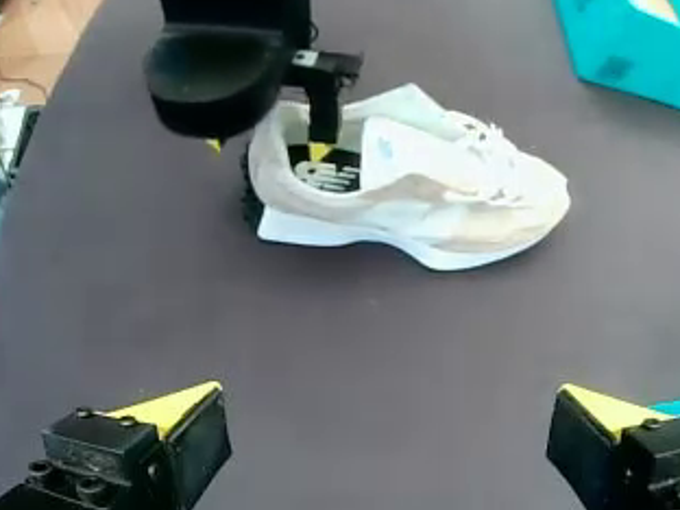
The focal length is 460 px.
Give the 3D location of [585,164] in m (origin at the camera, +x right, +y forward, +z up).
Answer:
(0.275, 0.458, 0.101)

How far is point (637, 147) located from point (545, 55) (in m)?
0.170

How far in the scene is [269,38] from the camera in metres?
0.205

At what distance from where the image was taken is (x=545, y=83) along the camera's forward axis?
0.495 m

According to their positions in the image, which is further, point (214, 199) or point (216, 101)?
point (214, 199)

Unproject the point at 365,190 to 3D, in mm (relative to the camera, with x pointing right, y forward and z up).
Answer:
(17, 314, 44)

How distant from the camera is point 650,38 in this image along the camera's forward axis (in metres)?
0.407

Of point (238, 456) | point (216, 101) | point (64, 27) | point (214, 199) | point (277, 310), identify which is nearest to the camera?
point (216, 101)

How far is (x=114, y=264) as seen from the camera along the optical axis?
38.2 centimetres

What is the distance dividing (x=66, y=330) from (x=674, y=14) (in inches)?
40.50

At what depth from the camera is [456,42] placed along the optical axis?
0.503 metres

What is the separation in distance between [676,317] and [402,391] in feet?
1.056

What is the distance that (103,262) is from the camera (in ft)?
1.251

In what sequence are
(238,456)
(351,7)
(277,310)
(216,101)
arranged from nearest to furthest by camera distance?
(216,101) → (238,456) → (277,310) → (351,7)

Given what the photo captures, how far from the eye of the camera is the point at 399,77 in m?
0.476

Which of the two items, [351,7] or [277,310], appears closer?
[277,310]

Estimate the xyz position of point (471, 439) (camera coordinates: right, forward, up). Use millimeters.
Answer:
(108, 355, -158)

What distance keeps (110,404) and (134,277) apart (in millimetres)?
113

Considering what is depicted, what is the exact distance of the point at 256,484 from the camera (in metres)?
0.332

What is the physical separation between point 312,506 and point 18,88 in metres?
1.733

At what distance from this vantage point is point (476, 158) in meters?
0.346

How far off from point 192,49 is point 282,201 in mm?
152

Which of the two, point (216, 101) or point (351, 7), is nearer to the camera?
point (216, 101)
